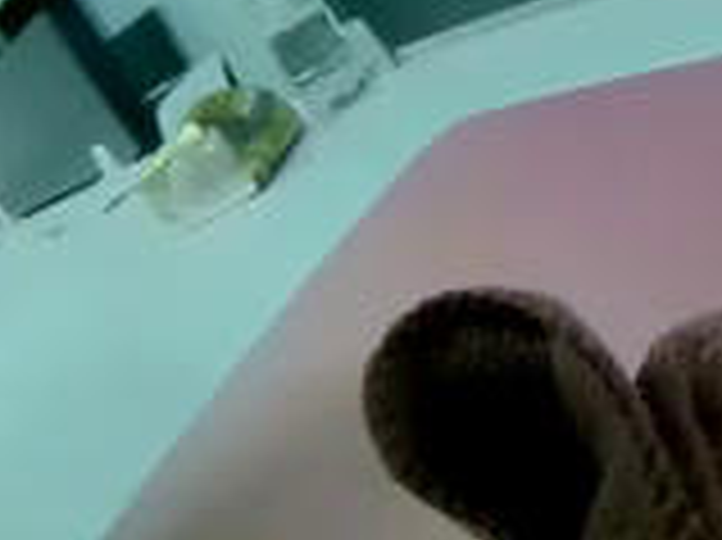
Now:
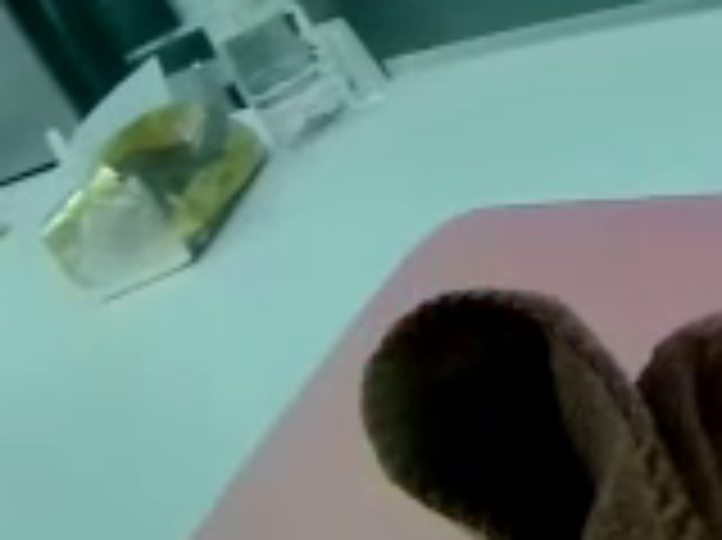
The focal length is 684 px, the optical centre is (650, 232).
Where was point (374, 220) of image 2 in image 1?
[401, 138]
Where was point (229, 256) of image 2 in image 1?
[285, 191]
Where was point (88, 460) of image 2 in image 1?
[195, 307]
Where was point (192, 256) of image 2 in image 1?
[260, 188]
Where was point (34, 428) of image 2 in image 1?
[139, 312]
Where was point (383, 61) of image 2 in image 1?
[393, 50]
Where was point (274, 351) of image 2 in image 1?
[336, 215]
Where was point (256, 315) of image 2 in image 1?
[319, 204]
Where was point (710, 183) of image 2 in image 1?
[624, 75]
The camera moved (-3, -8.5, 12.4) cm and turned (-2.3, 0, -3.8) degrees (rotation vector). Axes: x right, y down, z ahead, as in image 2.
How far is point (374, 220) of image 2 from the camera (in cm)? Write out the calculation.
In image 1: (401, 138)
Lens distortion: too large to triangulate
Depth by eye: about 31.3 cm
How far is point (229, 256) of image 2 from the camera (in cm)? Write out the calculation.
In image 1: (285, 191)
Lens distortion: too large to triangulate
Depth by eye: about 34.2 cm
